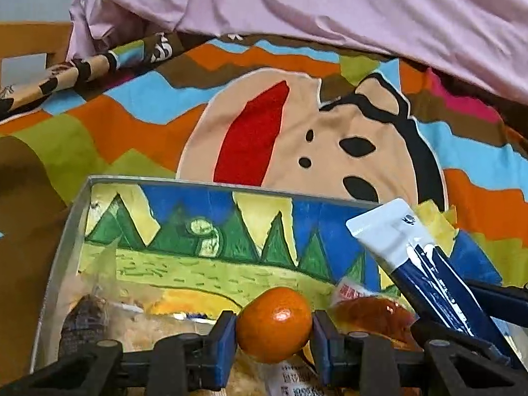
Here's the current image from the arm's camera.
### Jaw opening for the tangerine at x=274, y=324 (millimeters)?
33 mm

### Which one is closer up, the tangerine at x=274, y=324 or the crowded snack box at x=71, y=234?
The tangerine

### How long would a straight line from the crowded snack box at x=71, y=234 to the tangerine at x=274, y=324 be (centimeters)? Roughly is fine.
16 cm

